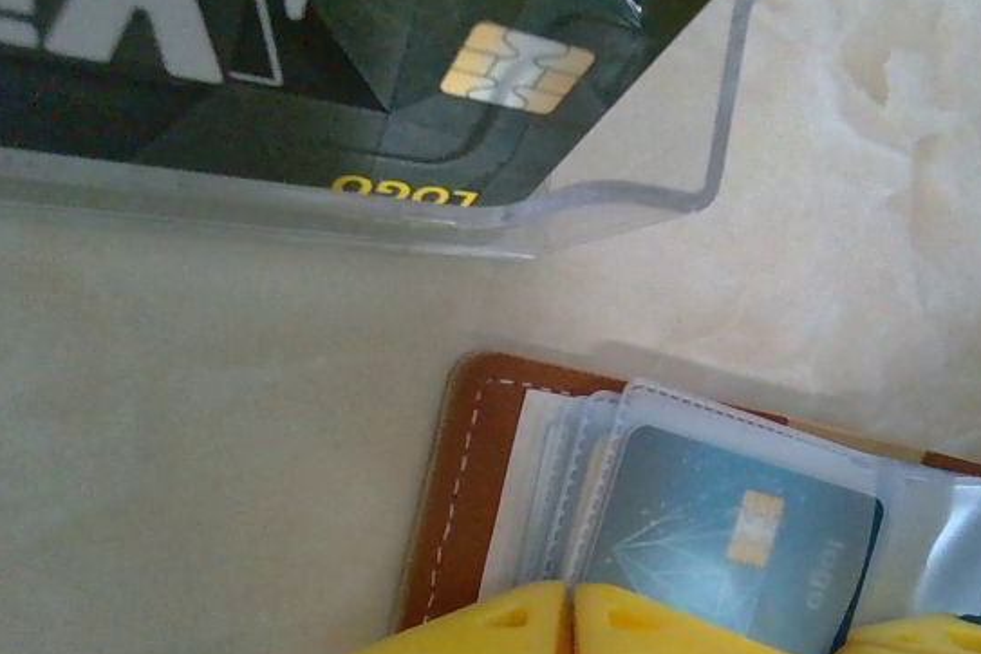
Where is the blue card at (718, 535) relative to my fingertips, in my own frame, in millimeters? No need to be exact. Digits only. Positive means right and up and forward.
(+22, +3, +13)
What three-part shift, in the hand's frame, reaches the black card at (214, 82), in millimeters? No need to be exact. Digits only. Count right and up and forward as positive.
(-27, +67, -13)
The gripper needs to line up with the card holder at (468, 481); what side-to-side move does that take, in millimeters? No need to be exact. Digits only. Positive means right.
-12
